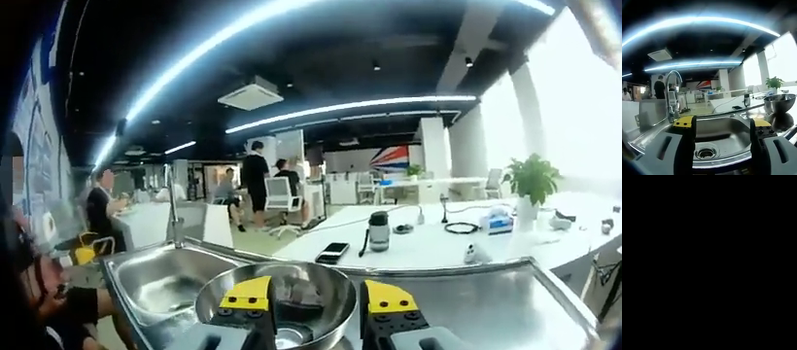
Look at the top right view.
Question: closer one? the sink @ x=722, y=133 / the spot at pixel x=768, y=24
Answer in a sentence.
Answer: The closer one is the sink @ x=722, y=133.

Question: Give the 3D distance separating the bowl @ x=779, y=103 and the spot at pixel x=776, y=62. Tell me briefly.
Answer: Looks like 273.0 centimetres.

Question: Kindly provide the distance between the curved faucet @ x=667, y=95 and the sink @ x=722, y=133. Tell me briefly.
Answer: Around 43.5 centimetres, point to point.

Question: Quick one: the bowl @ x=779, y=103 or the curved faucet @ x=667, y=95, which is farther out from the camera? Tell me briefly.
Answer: Looks like the curved faucet.

